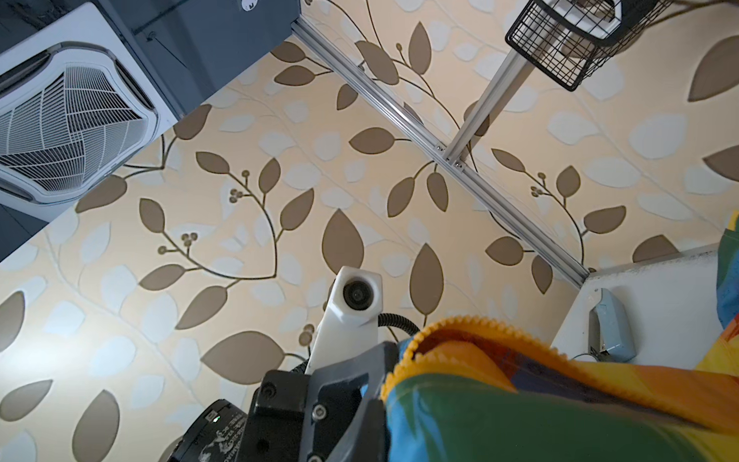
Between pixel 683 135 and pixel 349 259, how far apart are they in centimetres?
60.5

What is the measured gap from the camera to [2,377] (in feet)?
2.096

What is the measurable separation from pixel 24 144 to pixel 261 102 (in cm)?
165.5

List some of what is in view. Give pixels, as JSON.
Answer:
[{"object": "jacket", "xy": [571, 451]}]

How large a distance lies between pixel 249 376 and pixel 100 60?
1.855 metres

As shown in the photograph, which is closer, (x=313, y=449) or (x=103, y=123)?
(x=313, y=449)

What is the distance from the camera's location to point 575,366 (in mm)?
108

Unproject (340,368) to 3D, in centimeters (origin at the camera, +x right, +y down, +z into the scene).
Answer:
(-1.4, 6.7, 17.7)

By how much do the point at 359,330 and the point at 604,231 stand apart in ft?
2.078

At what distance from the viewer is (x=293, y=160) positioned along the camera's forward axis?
808 millimetres

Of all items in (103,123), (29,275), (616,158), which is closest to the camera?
(616,158)

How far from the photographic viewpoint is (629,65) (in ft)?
1.395

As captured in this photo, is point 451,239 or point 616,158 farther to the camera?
point 451,239

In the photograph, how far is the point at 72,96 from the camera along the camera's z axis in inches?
68.44

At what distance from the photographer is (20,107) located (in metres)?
1.599

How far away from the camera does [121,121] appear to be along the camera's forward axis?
2029 millimetres

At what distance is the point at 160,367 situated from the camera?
2.190 ft

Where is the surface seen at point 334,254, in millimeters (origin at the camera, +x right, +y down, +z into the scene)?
(-74, 49, 762)
